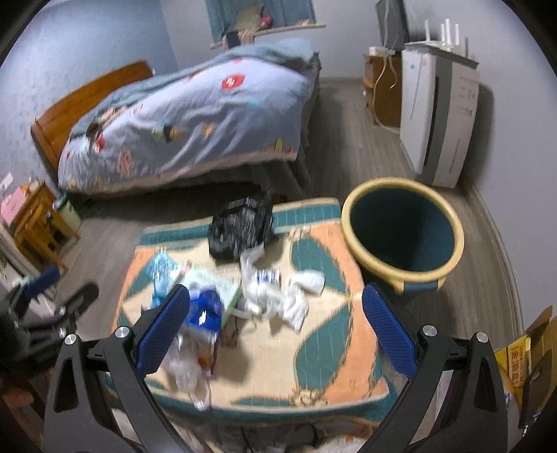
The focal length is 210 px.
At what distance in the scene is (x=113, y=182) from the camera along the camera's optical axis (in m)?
0.864

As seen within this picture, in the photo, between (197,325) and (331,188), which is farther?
(331,188)

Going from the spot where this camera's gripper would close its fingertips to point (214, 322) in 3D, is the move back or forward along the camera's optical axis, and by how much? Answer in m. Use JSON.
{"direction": "forward", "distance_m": 0.111}

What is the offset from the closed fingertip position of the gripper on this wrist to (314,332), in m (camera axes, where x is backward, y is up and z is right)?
(-0.157, -0.117, 0.056)

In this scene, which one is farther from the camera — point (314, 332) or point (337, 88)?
point (337, 88)

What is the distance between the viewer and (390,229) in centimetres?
49.6

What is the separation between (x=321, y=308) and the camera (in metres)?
0.309

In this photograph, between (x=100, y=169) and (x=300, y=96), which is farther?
(x=100, y=169)

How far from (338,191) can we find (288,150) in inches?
15.20

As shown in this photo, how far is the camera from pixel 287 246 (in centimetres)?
40.2

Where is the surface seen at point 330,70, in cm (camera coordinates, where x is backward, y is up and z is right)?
(-223.6, 211.3, 73.6)

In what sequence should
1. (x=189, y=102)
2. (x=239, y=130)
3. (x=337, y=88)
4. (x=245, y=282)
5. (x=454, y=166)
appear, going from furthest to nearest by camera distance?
(x=337, y=88), (x=454, y=166), (x=189, y=102), (x=239, y=130), (x=245, y=282)

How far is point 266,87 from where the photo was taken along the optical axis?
464mm

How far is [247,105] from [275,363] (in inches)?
21.79

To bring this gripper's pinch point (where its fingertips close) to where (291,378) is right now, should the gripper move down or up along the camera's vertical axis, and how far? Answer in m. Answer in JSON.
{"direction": "down", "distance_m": 0.172}

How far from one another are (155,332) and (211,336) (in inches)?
7.06

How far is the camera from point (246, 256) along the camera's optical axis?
0.353m

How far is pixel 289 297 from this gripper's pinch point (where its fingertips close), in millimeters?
200

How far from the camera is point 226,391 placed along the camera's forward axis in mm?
239

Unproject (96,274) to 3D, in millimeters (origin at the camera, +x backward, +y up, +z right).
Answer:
(-767, -230, -887)

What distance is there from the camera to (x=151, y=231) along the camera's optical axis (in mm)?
507

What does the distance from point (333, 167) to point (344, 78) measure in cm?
228.8

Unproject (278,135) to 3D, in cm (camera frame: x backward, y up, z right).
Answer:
(-48.9, 22.5, 0.7)

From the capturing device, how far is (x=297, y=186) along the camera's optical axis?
701mm

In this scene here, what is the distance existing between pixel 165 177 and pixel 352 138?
39.37 inches

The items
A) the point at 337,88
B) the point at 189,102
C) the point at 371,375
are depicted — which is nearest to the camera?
the point at 371,375

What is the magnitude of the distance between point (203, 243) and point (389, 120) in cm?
135.1
